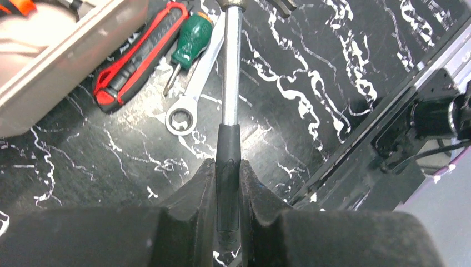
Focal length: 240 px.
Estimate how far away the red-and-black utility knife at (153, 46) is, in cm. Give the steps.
True size: about 14.1 cm
Edges: (96, 102), (188, 13)
Apparent size = sqrt((188 - 96)^2 + (102 - 13)^2) = 128 px
Distance = focal length * true size / apparent size = 240 * 14.1 / 128 = 26.4 cm
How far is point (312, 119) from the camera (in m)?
0.33
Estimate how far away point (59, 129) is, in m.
0.25
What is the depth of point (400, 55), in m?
0.38
